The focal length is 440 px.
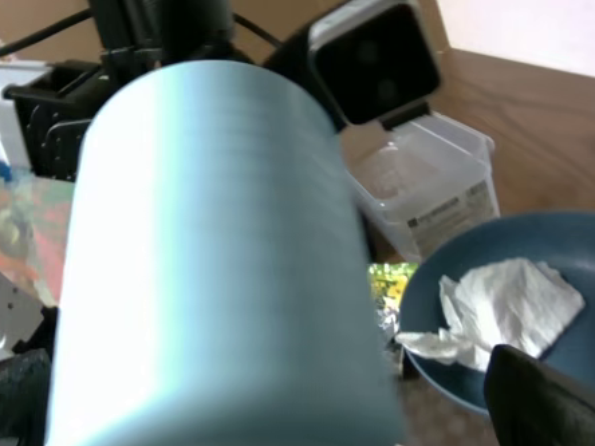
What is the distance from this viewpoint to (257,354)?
65 mm

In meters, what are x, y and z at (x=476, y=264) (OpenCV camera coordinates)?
(0.165, 0.038, 0.415)

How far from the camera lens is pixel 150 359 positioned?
2.50 inches

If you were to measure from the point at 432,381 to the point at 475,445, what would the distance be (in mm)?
56

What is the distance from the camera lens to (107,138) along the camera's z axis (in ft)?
0.312

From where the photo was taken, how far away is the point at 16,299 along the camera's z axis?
0.432m

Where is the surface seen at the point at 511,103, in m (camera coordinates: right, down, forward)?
(0.308, -0.173, 0.652)

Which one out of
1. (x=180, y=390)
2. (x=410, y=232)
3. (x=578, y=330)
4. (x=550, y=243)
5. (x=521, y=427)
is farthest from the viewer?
(x=410, y=232)

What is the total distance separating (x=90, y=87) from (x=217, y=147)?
201 millimetres

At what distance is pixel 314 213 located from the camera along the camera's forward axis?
0.285 feet

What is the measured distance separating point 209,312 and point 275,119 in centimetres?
4.8

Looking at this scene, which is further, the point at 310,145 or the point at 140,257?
the point at 310,145

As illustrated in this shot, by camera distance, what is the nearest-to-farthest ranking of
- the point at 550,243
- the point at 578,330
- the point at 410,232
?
the point at 578,330, the point at 550,243, the point at 410,232

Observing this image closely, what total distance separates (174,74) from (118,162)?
0.084 ft

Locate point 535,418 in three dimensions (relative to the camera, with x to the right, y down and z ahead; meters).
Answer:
(0.043, 0.036, 0.082)

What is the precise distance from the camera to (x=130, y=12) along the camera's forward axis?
210mm

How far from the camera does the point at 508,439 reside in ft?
0.294

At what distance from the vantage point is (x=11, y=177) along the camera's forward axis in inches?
36.47

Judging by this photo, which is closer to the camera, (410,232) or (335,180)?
(335,180)

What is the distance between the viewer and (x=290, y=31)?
0.859 m

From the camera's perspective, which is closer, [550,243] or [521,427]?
[521,427]

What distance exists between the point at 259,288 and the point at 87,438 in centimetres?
3.3

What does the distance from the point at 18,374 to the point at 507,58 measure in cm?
85.0
